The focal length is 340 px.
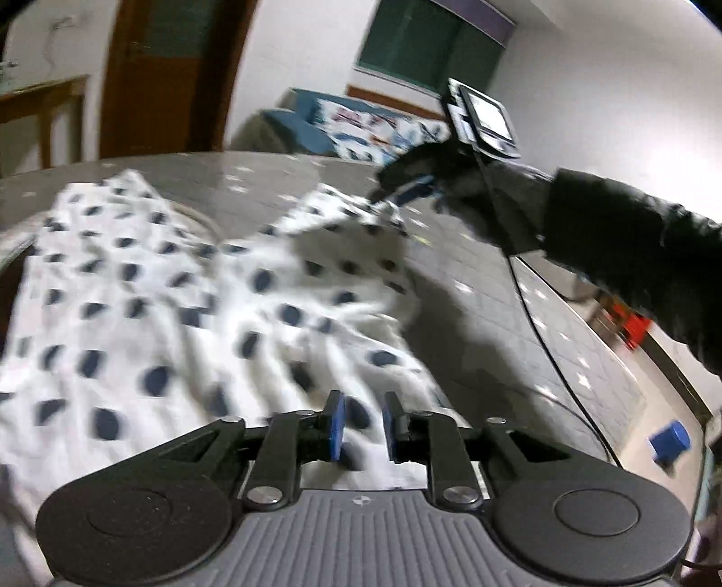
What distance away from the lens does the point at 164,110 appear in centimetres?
159.7

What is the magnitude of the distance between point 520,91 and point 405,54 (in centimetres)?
130.2

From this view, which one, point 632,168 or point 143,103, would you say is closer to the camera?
point 143,103

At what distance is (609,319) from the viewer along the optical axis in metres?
1.930

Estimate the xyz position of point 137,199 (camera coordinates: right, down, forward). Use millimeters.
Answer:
(-255, -133, 299)

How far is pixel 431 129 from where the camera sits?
222.5cm

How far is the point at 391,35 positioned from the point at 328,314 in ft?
10.834

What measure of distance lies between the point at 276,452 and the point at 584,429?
29.8cm

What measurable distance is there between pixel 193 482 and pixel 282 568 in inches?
1.16

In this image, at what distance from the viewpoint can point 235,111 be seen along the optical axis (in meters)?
1.720

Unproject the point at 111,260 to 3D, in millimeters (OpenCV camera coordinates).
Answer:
(-210, -48, 219)

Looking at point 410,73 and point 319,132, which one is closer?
point 319,132

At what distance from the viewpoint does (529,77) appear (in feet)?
8.304

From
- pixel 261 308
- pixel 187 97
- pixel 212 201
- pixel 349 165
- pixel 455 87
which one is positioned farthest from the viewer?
pixel 187 97

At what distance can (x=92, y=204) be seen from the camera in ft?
0.883

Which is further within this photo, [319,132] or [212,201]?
[319,132]

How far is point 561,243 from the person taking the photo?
25.3 centimetres

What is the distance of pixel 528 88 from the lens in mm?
2594

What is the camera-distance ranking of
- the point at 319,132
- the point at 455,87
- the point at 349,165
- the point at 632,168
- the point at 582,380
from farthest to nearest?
the point at 632,168, the point at 319,132, the point at 349,165, the point at 582,380, the point at 455,87

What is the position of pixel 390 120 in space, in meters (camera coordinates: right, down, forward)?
(0.190, -1.369, 2.046)

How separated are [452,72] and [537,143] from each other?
3.830 ft

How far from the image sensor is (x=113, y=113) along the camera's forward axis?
4.323 ft

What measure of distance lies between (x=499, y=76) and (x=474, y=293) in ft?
12.868
